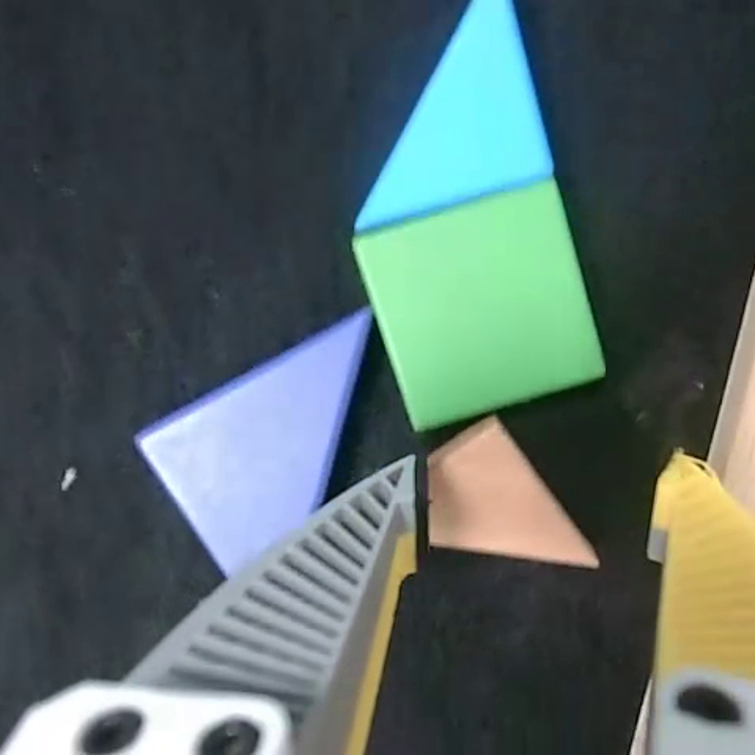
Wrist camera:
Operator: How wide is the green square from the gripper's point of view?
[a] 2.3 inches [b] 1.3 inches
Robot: b
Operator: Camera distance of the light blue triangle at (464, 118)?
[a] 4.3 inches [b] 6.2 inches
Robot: a
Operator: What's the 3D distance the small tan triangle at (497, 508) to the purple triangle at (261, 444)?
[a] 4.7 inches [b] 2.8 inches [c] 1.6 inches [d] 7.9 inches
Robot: c
